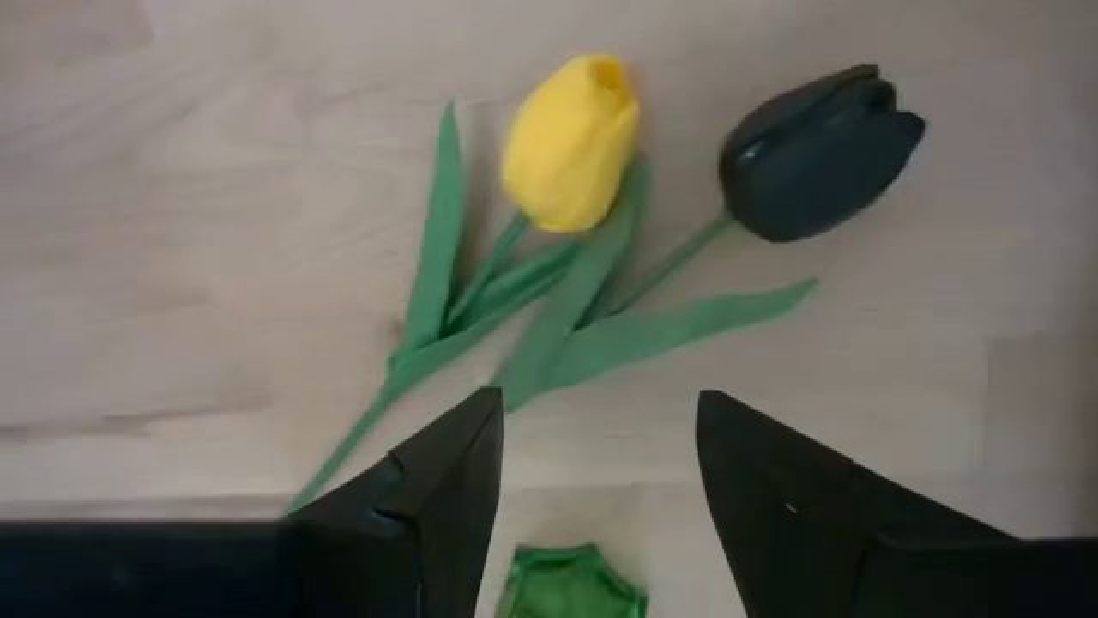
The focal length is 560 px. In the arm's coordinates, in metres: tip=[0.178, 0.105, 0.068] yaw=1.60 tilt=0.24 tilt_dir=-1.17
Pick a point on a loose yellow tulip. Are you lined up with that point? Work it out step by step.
Loose yellow tulip: at (572, 141)
Spot straight below the gripper: (639, 274)
Gap right in the image ≈ -0.018 m
Gap up in the image ≈ 0.043 m
Image right, in the arm's axes = (cos(yaw), sin(yaw)) = (cos(1.60), sin(1.60)) = (-0.029, 1.000)
Image up, in the arm's axes = (-sin(yaw), cos(yaw)) = (-1.000, -0.029)
Move = gap right * image right + gap up * image up = -0.018 * (-0.029, 1.000) + 0.043 * (-1.000, -0.029) = (-0.042, -0.019) m
Goal = tip + move = (0.178, 0.105) + (-0.042, -0.019) = (0.136, 0.086) m
Length of the move = sqrt((-0.042)^2 + (-0.019)^2) = 0.046 m
Lined up (within 0.02 m)? 0.046 >= 0.02, so no
